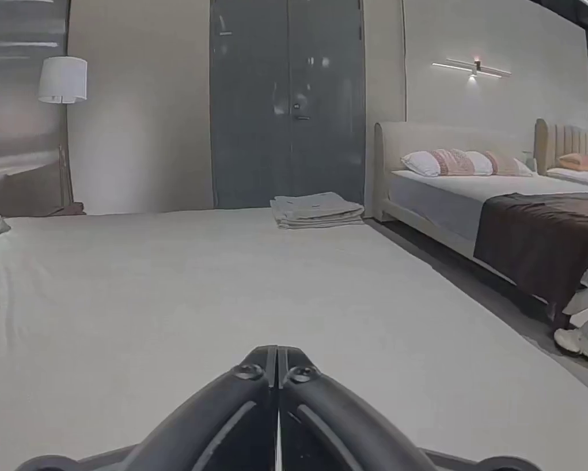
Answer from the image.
Q: What's the depth of the point at x=303, y=180 in this frame (feet)?
A: 9.8
Q: What's the range from the camera to the point at x=184, y=126 (feet)?
A: 8.7
Q: Check whether the point at x=418, y=192 lies at a greater depth than the point at x=435, y=35.
A: no
